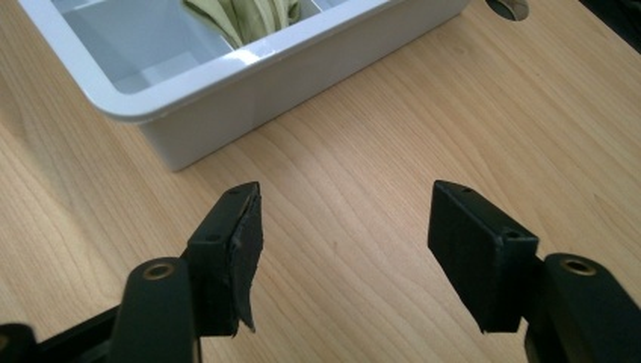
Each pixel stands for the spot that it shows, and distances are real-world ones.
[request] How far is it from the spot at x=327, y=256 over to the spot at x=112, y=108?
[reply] It comes to 13.1 cm.
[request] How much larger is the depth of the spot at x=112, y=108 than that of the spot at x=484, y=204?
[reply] 3.7 cm farther.
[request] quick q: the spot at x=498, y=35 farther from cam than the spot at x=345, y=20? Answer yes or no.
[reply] Yes.
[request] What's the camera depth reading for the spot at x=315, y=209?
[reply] Roughly 20.3 cm from the viewpoint.
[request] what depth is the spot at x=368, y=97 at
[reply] The camera is 24.2 cm from the spot at x=368, y=97.
